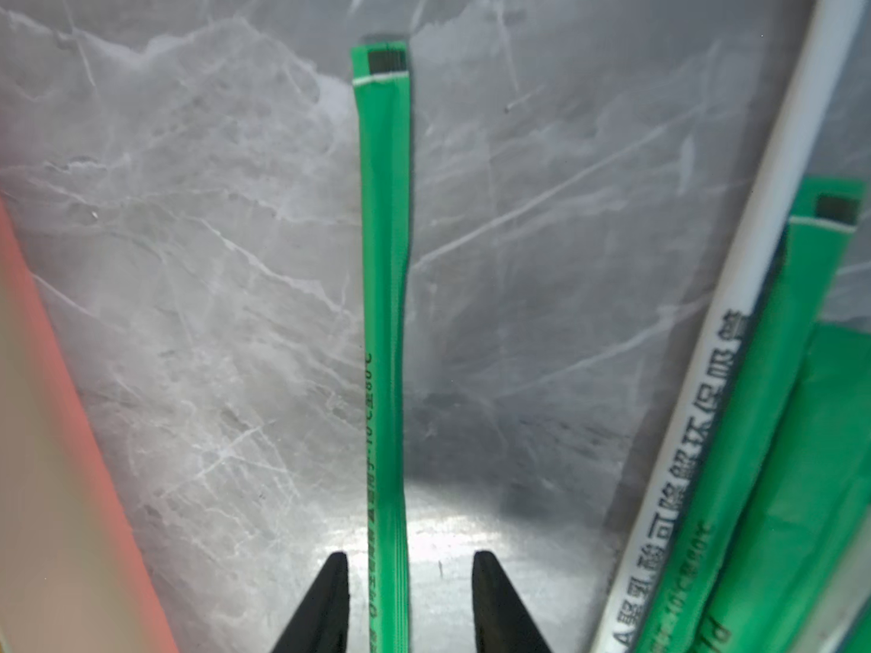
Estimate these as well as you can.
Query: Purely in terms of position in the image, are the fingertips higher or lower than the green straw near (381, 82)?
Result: lower
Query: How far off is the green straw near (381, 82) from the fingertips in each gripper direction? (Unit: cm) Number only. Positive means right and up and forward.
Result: -1, +10, +5
